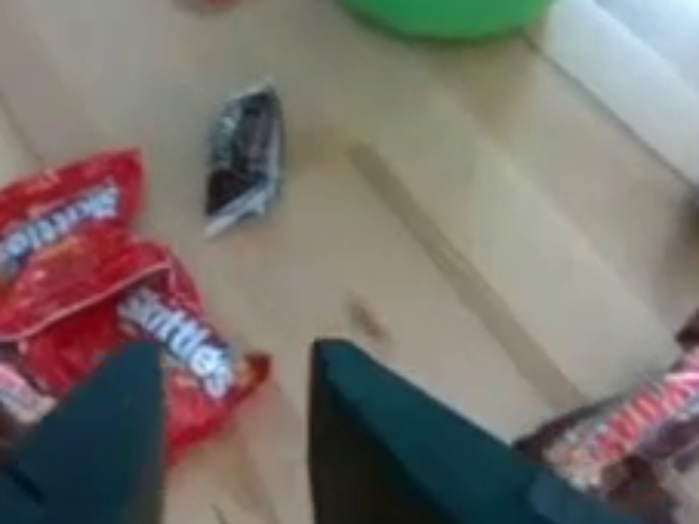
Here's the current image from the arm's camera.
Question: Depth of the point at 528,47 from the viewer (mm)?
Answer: That's 453mm.

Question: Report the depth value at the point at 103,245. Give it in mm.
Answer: It's 362mm away.

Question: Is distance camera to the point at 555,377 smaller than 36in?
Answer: yes

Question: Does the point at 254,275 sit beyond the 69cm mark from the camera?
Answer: no

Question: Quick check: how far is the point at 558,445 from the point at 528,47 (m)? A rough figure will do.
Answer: Straight line: 0.19m.

